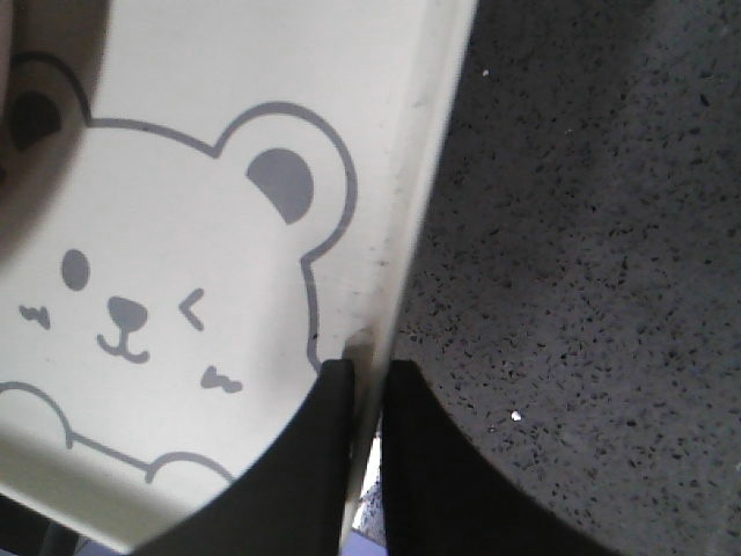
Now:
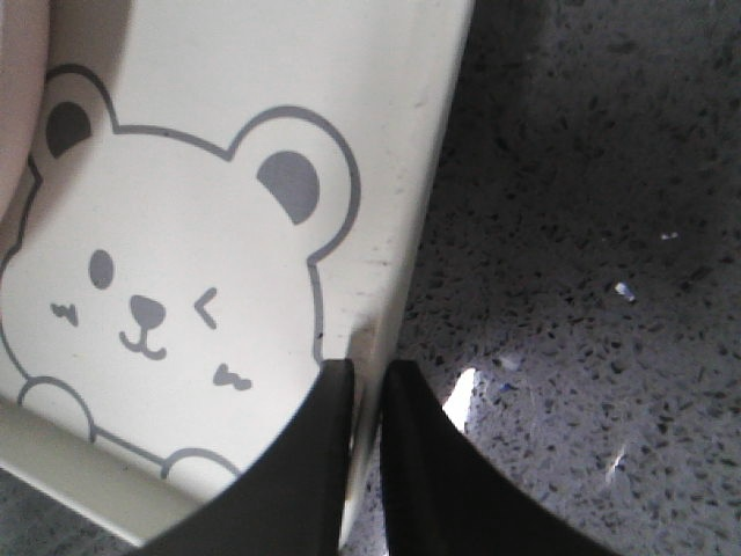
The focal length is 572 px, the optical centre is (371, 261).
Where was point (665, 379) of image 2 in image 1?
[627, 63]
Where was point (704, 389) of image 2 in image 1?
[649, 67]
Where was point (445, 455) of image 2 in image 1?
on the gripper
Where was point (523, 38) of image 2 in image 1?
out of view
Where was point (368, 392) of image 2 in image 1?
moved
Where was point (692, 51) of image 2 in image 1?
out of view
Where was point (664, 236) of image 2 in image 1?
out of view
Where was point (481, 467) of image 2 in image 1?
on the gripper
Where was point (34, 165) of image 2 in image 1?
out of view
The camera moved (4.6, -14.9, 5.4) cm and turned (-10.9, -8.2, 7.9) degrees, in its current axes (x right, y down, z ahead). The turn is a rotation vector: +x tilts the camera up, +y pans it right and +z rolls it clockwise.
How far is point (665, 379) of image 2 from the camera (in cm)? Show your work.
Match in image 1: (627, 63)
Lens distortion: small
With the camera's turn undone = (627, 63) rotated by (10.9, 8.2, -7.9) degrees = (721, -140)
Disparity in y = -140 - 379 = -519 px
Pixels from centre = -140 - 261 = -401 px
Depth = (focal length × move down - pixels from centre × move ahead) / disparity = (572 × (-14.9) - (-401) × 5.4) / (-519) = (-8522.8 - (-2165.4)) / (-519) = -6357.4 / (-519) = 12.2 cm
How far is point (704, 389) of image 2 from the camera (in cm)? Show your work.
Match in image 1: (649, 67)
Lens distortion: small
With the camera's turn undone = (649, 67) rotated by (10.9, 8.2, -7.9) degrees = (750, -140)
Disparity in y = -140 - 389 = -529 px
Pixels from centre = -140 - 261 = -401 px
Depth = (focal length × move down - pixels from centre × move ahead) / disparity = (572 × (-14.9) - (-401) × 5.4) / (-529) = (-8522.8 - (-2165.4)) / (-529) = -6357.4 / (-529) = 12.0 cm
